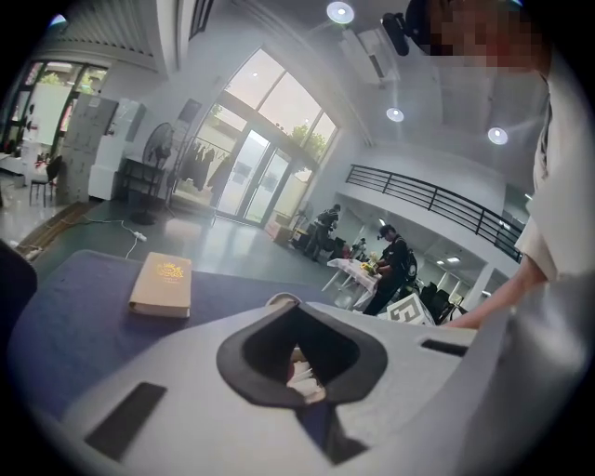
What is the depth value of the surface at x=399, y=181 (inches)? 151.1 in
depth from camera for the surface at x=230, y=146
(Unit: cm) 277.3 cm
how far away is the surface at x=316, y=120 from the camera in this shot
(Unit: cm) 368.5 cm
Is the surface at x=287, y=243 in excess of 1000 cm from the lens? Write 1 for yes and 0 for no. 0
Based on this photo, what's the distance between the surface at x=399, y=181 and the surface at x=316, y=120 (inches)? 131.0 in
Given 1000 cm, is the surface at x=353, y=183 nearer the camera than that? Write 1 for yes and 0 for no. 1
